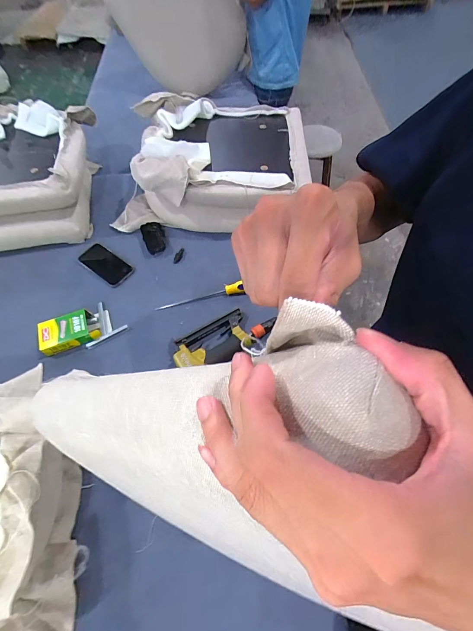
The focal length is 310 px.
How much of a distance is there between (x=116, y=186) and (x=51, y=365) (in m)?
0.63

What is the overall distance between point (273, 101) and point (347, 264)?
4.578ft

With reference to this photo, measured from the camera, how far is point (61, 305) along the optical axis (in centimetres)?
81.5

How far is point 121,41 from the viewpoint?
1601mm

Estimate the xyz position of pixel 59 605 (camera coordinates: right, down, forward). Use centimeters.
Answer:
(-28.6, 46.7, 50.4)

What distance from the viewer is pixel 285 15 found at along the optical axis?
99.1cm

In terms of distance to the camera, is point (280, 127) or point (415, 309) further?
point (280, 127)

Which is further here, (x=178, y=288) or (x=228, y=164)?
(x=228, y=164)

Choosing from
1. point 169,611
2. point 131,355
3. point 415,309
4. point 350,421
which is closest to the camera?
point 350,421

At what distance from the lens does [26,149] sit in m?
0.95

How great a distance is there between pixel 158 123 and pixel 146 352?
0.71 metres

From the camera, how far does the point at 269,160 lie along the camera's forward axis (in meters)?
0.99

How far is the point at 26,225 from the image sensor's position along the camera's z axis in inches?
34.63

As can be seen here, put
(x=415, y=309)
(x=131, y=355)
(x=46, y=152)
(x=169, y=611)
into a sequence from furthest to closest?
(x=46, y=152)
(x=131, y=355)
(x=169, y=611)
(x=415, y=309)

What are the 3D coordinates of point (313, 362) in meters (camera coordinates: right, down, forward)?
(0.035, 0.022, 0.143)

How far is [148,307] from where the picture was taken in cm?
78.4

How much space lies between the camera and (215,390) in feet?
0.58

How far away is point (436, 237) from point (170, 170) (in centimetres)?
68.3

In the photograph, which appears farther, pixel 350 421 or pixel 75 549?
pixel 75 549

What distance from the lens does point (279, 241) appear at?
0.18 m

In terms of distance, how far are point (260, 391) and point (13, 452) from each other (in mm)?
540

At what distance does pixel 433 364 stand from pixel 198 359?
59.3 cm

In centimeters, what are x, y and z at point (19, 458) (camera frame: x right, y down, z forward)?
(-33.3, 22.0, 48.0)
